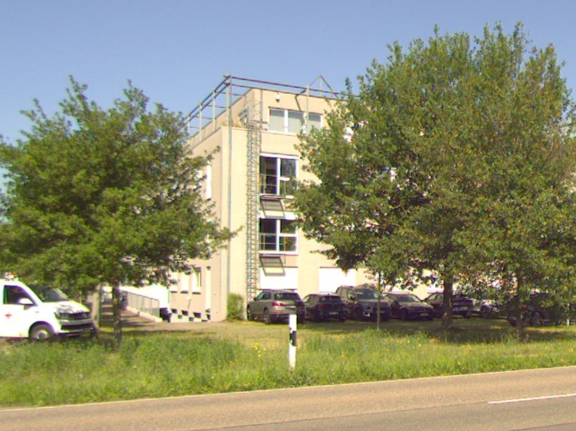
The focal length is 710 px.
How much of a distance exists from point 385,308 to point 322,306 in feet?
11.6

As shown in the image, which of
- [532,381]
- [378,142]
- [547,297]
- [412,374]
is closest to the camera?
[532,381]

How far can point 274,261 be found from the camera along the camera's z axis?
141 ft

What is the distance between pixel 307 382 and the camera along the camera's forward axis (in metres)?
10.8

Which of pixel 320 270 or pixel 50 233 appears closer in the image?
pixel 50 233

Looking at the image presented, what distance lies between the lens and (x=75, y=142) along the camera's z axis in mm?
18362

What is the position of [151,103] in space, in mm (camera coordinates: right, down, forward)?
(-3363, -2749, 19801)

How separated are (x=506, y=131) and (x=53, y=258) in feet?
44.4

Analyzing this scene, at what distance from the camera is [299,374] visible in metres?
11.1

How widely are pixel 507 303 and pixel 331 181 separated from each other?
27.7ft

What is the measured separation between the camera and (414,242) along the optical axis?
2467 cm

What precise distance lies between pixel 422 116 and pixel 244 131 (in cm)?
2013

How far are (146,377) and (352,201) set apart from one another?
16.1 m

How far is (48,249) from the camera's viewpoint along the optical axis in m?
17.3

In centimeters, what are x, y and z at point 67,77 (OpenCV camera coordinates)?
(-520, -319, 1940)

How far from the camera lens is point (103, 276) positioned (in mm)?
21051

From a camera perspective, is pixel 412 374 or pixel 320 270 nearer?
pixel 412 374

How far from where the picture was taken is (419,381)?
10440 mm

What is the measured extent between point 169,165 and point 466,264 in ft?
29.8

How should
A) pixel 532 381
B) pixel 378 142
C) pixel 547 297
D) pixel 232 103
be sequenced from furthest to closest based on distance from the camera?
pixel 232 103, pixel 378 142, pixel 547 297, pixel 532 381

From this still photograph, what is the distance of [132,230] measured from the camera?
17476mm

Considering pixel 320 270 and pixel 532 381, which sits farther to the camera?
pixel 320 270

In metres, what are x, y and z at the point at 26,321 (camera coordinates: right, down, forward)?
(-7.75, 3.18, 23.99)
